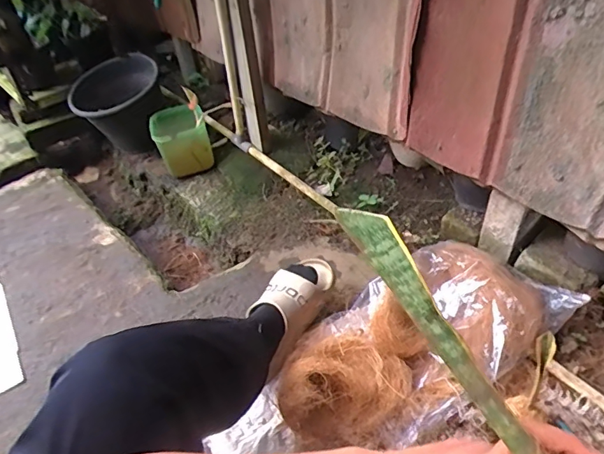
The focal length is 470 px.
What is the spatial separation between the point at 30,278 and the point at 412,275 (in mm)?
1074

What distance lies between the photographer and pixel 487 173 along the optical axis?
0.85m

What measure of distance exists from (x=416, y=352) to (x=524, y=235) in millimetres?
389

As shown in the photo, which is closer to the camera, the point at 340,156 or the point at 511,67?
the point at 511,67

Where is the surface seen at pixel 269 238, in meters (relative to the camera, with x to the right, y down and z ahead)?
(-0.082, 0.029, 1.178)

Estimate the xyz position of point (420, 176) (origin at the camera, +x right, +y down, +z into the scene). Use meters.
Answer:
(0.335, -0.141, 1.336)

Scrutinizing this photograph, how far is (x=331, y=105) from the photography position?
3.682ft

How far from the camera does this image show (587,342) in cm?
90.5

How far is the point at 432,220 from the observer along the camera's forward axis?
121.6 cm

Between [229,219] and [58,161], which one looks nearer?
[229,219]

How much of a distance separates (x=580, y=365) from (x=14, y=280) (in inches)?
48.16

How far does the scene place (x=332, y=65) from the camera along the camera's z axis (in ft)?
3.50

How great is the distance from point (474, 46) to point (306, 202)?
24.01 inches

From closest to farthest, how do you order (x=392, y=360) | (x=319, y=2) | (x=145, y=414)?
(x=145, y=414)
(x=392, y=360)
(x=319, y=2)

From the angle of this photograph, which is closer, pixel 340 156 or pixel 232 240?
pixel 232 240

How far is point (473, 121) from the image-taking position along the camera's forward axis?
84.1cm

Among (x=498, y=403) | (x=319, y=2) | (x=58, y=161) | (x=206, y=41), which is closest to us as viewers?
(x=498, y=403)

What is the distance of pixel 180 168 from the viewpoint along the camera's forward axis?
1.35 metres

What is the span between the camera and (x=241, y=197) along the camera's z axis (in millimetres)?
1304

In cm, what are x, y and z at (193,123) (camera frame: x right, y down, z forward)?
(-29.7, -28.3, 129.6)

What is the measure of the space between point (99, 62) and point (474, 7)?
1115mm

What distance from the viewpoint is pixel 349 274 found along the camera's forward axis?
1.08 meters

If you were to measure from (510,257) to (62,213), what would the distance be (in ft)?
3.67
